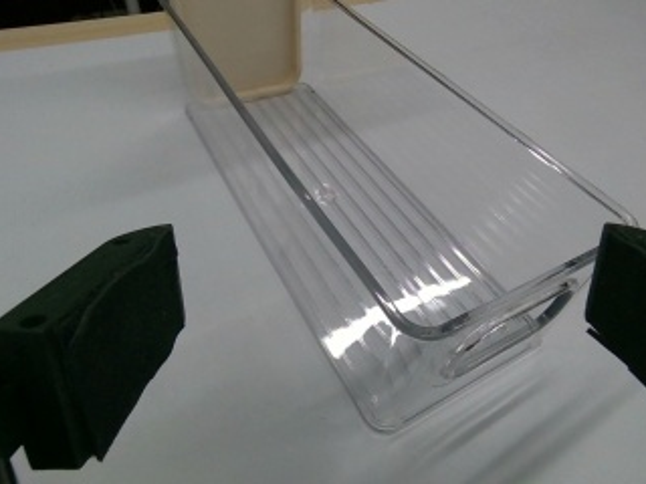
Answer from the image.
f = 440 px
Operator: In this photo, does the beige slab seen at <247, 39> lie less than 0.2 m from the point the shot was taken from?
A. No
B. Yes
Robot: A. No
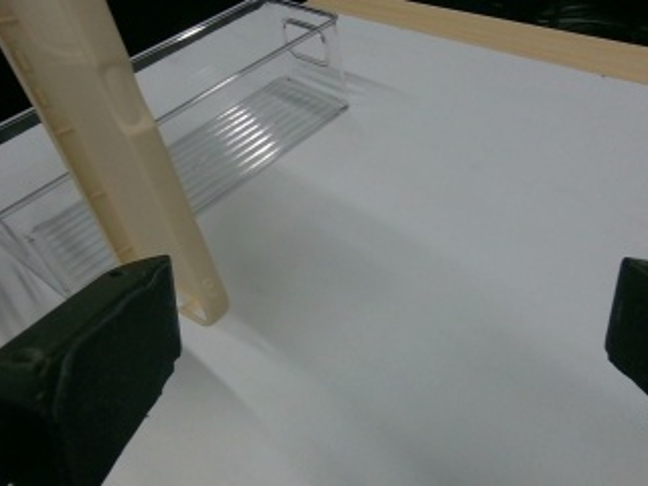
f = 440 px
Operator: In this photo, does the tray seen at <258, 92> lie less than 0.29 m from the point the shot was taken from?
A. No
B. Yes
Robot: A. No
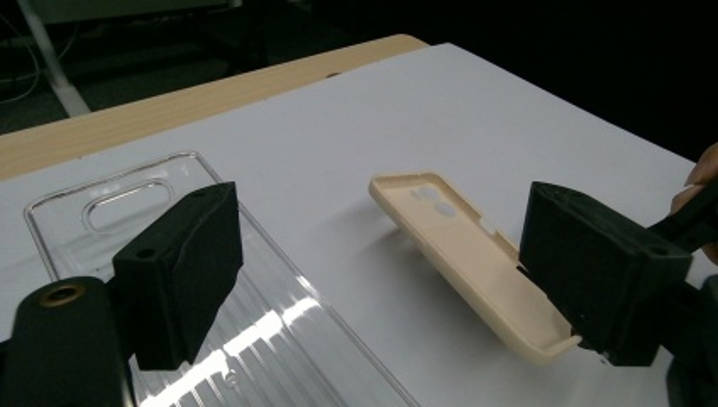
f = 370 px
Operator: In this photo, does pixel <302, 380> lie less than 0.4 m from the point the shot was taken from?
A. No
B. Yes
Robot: B. Yes
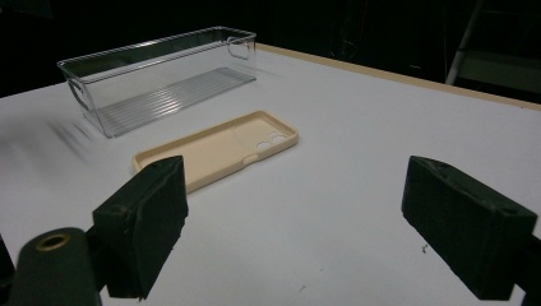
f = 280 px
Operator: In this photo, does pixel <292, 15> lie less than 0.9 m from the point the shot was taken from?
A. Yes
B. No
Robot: B. No
